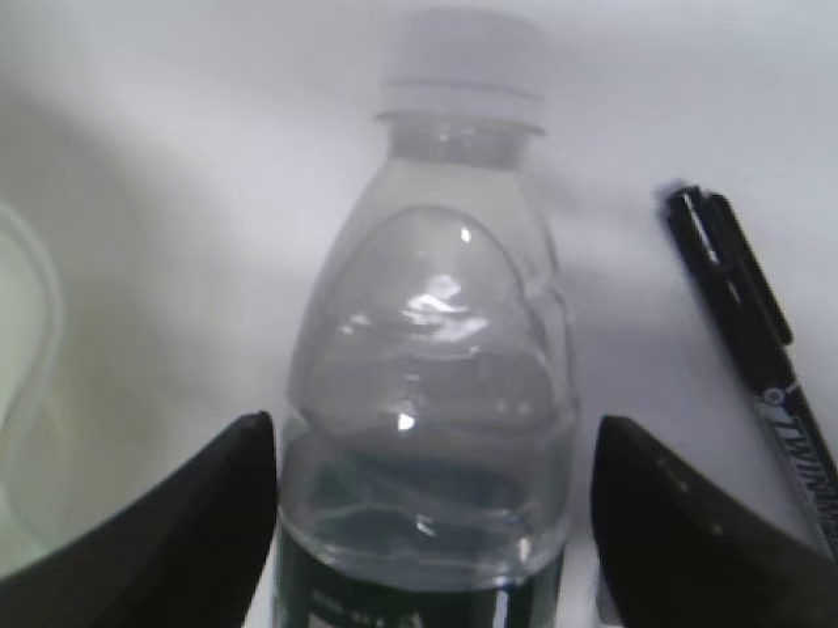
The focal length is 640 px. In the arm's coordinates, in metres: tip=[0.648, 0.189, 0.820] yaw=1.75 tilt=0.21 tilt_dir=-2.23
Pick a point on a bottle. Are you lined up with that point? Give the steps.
Bottle: at (428, 431)
Where the gripper would land: (453, 405)
Offset right in the image ≈ -0.005 m
Offset up in the image ≈ -0.006 m
Image right, in the arm's axes = (cos(yaw), sin(yaw)) = (cos(1.75), sin(1.75)) = (-0.178, 0.984)
Image up, in the arm's axes = (-sin(yaw), cos(yaw)) = (-0.984, -0.178)
Move = offset right × image right + offset up × image up = -0.005 × (-0.178, 0.984) + (-0.006) × (-0.984, -0.178) = (0.007, -0.004) m
New position = tip + move = (0.648, 0.189) + (0.007, -0.004) = (0.655, 0.185) m
Distance to move = √(0.007² + (-0.004)²) = 0.008 m
Lined up (within 0.02 m)? 0.008 < 0.02, so yes
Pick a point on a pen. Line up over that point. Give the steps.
Pen: at (716, 254)
Where the gripper would land: (453, 405)
Offset right in the image ≈ 0.057 m
Offset up in the image ≈ 0.039 m
Image right, in the arm's axes = (cos(yaw), sin(yaw)) = (cos(1.75), sin(1.75)) = (-0.178, 0.984)
Image up, in the arm's axes = (-sin(yaw), cos(yaw)) = (-0.984, -0.178)
Move = offset right × image right + offset up × image up = 0.057 × (-0.178, 0.984) + 0.039 × (-0.984, -0.178) = (-0.049, 0.049) m
New position = tip + move = (0.648, 0.189) + (-0.049, 0.049) = (0.599, 0.238) m
Distance to move = √((-0.049)² + 0.049²) = 0.069 m
Lined up already (within 0.02 m)? 0.069 ≥ 0.02, so no
